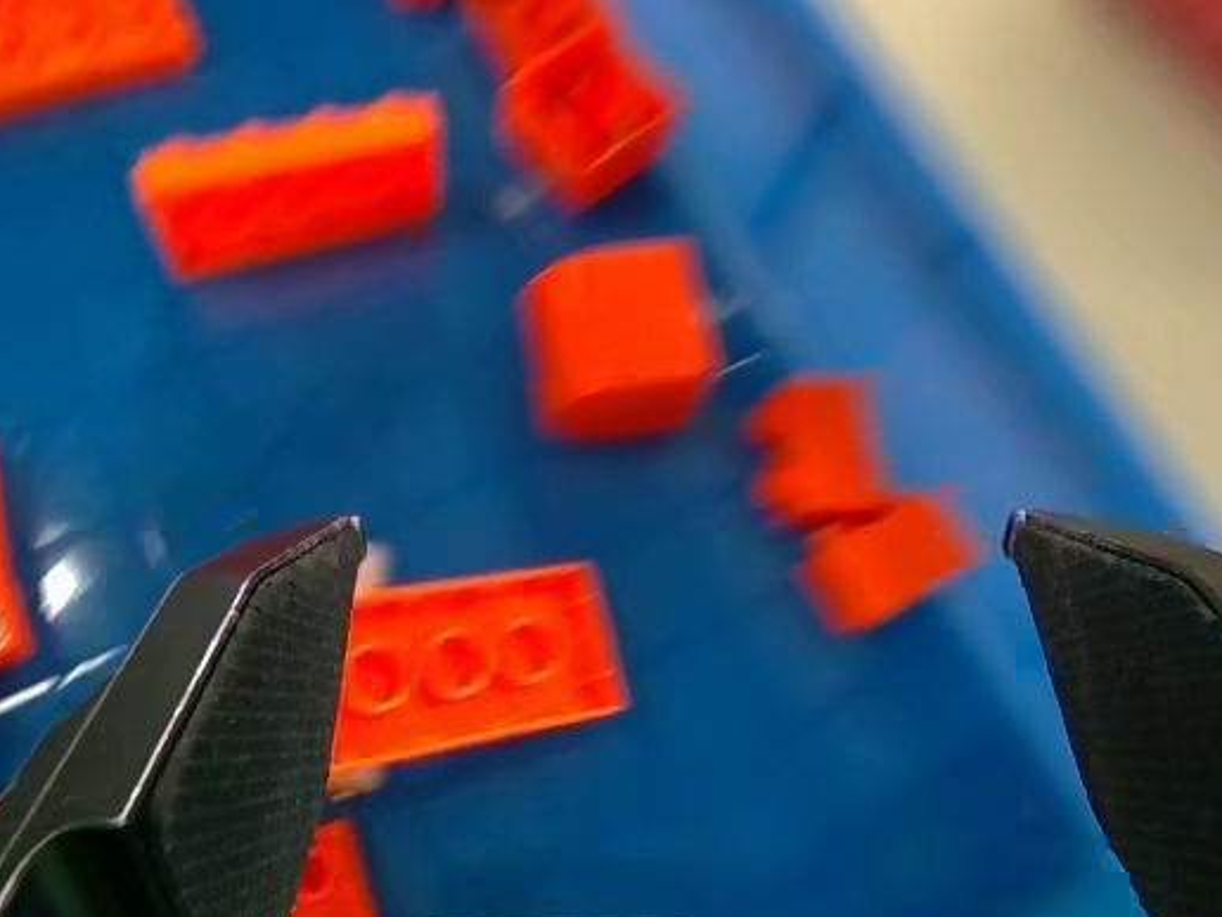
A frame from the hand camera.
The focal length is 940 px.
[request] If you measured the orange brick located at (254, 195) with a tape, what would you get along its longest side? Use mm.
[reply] About 66 millimetres
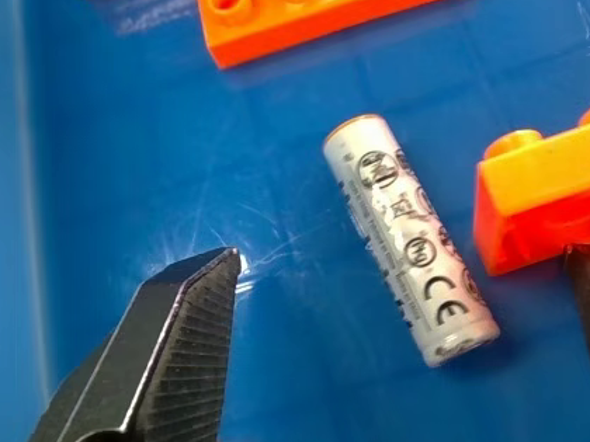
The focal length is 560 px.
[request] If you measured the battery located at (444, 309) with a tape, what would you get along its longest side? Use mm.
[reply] About 50 millimetres
